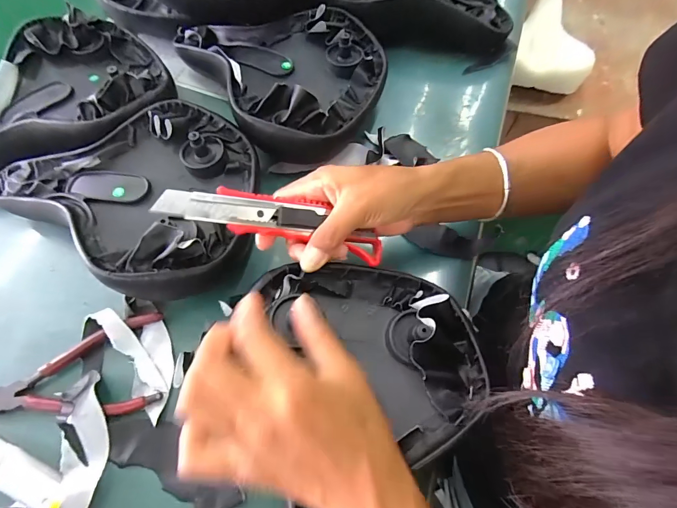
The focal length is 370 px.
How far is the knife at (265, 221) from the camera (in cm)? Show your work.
Opposite edges: (162, 192), (381, 244)
Actual size parallel to the image plane: about 16.7 cm
Apparent size = sqrt((381 - 162)^2 + (244 - 192)^2) = 225 px
Depth = focal length * actual size / apparent size = 370 * 16.7 / 225 = 27.5 cm
